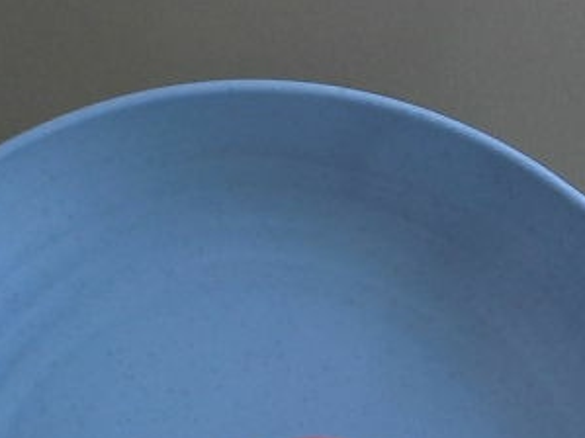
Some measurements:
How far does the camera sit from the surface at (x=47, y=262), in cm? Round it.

approximately 21 centimeters

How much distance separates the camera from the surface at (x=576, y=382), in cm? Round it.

approximately 21 centimeters

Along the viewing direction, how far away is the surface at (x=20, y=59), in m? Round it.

approximately 0.23 meters

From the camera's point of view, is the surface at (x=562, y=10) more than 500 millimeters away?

nope

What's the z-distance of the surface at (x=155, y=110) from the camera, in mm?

approximately 200 millimeters

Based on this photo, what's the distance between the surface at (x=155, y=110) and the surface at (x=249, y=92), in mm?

approximately 21 millimeters

